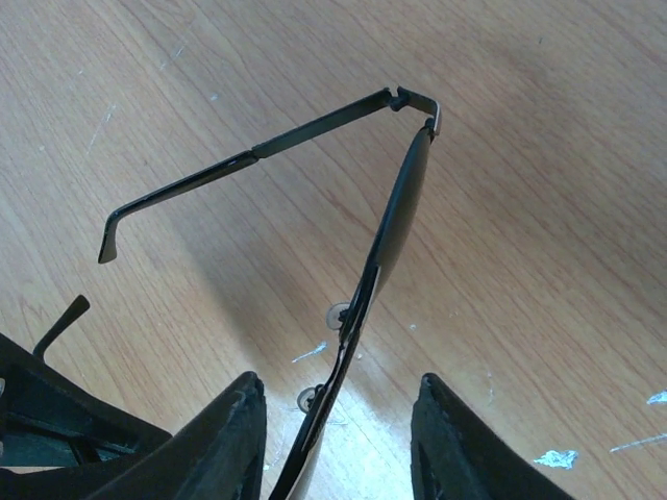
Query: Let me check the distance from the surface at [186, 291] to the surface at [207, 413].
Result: 0.14 m
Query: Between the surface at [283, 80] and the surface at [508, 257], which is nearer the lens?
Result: the surface at [508, 257]
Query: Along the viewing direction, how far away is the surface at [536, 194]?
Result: 0.14 m
